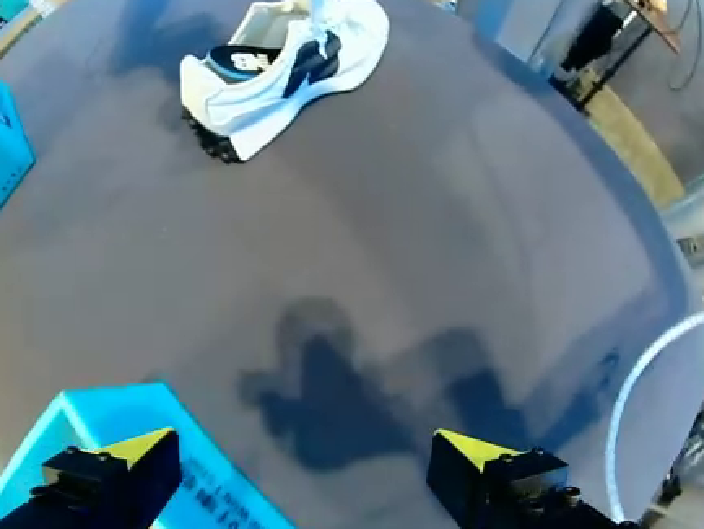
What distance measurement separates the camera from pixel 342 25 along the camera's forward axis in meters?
0.310

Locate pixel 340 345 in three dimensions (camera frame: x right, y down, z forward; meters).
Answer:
(-0.010, 0.072, 0.302)

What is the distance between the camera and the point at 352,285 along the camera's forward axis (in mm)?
317

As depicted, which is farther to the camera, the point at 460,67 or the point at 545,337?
the point at 460,67

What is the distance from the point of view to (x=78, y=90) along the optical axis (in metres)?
0.376

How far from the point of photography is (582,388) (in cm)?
30.6

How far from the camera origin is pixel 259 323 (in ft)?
0.992

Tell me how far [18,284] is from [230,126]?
0.352 meters

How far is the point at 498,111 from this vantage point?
385mm

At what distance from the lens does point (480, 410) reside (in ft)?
0.966

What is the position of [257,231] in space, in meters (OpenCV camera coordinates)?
(-0.090, -0.033, 0.324)

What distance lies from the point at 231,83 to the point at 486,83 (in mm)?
328

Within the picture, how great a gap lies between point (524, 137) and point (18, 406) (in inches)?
28.83

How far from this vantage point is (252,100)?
0.938 feet

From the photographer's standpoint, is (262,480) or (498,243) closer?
(262,480)

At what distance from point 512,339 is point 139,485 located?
0.334m

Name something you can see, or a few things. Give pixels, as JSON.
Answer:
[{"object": "sneaker", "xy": [278, 54]}]
